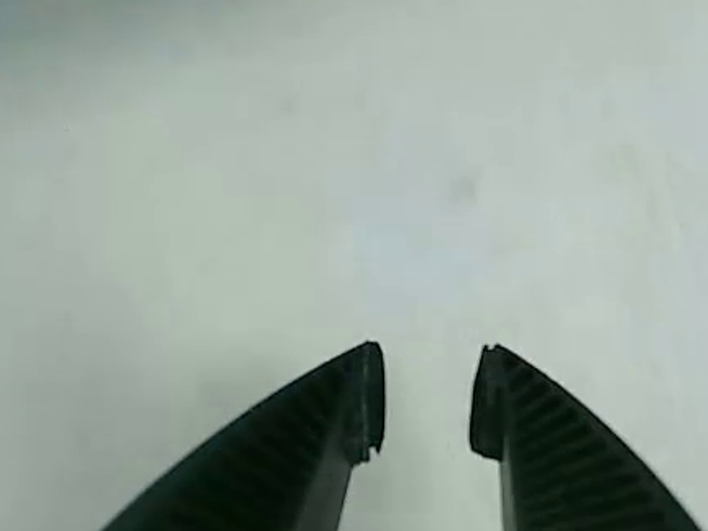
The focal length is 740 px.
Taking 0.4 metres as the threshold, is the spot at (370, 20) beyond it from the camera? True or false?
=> False.
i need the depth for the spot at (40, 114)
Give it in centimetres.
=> Looks like 25.7 centimetres.
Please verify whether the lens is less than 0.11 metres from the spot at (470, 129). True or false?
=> False.
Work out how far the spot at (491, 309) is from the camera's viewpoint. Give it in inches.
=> The depth is 7.6 inches.
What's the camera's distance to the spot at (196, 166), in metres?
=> I'd estimate 0.235 metres.
